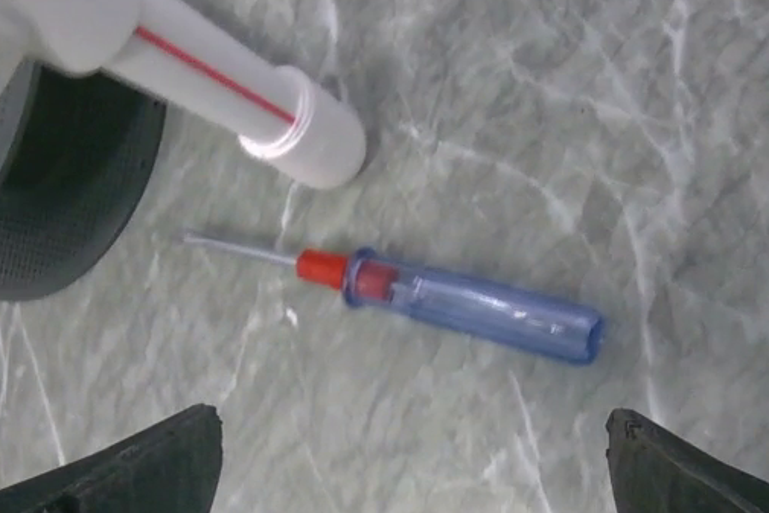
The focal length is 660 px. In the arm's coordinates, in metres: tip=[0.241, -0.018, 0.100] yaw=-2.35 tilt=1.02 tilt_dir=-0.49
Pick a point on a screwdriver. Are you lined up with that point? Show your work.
Screwdriver: at (547, 326)
Going straight down, the gripper lands at: (535, 412)
Gap right in the picture ≈ 0.010 m
Gap up in the picture ≈ 0.028 m
Picture right, in the arm's axes = (cos(yaw), sin(yaw)) = (cos(-2.35), sin(-2.35)) = (-0.703, -0.711)
Picture up, in the arm's axes = (-sin(yaw), cos(yaw)) = (0.711, -0.703)
Move = gap right × picture right + gap up × picture up = 0.010 × (-0.703, -0.711) + 0.028 × (0.711, -0.703) = (0.013, -0.027) m
Goal = tip + move = (0.241, -0.018) + (0.013, -0.027) = (0.254, -0.045) m
Length of the move = √(0.013² + (-0.027)²) = 0.030 m
Lined up (within 0.02 m)? 0.030 ≥ 0.02, so no
